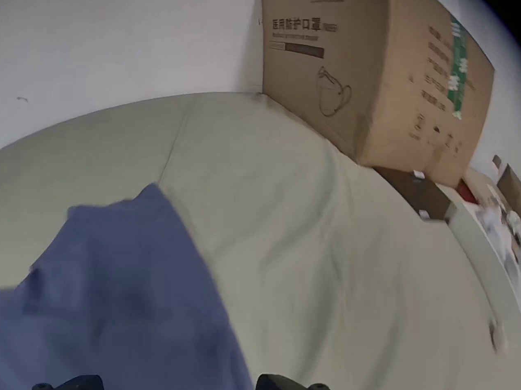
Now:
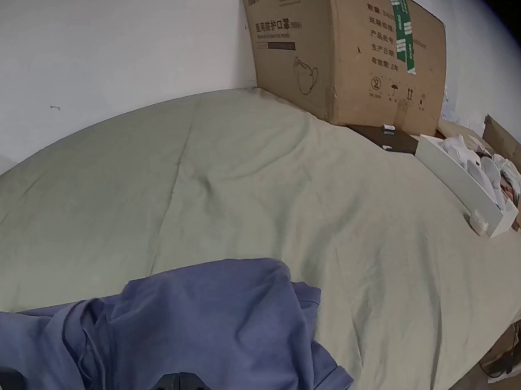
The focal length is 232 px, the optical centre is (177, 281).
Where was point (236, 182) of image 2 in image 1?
[225, 286]
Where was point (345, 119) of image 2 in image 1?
[375, 160]
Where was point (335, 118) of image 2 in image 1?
[363, 157]
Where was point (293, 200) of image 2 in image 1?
[309, 341]
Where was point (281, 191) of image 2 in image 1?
[293, 316]
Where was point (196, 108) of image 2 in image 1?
[185, 114]
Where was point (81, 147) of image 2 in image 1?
[38, 156]
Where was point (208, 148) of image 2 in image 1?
[190, 194]
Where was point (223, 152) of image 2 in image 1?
[212, 207]
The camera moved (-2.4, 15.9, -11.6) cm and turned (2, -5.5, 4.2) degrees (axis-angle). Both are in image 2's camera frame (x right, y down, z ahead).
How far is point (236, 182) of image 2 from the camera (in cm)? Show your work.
Same point in image 1: (225, 286)
Lens distortion: too large to triangulate
Depth ≈ 32.5 cm
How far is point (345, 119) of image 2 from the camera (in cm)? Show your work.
Same point in image 1: (375, 160)
Lens distortion: too large to triangulate
Depth ≈ 40.8 cm
